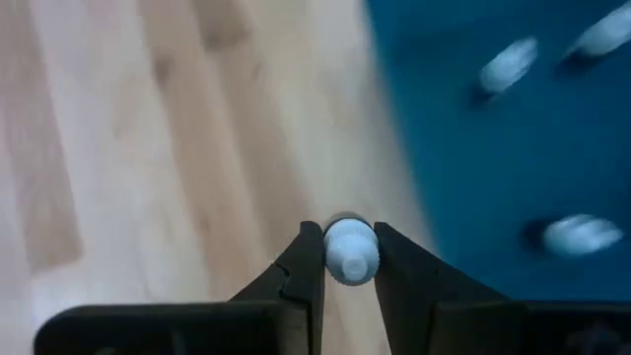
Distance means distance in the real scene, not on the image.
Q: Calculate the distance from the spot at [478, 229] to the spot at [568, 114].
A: 8.9 cm
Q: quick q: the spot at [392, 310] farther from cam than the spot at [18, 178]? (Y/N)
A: N
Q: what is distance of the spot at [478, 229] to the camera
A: 19.3 cm
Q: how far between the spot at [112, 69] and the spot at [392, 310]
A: 26.8 cm
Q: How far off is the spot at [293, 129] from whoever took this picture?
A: 21.8 cm
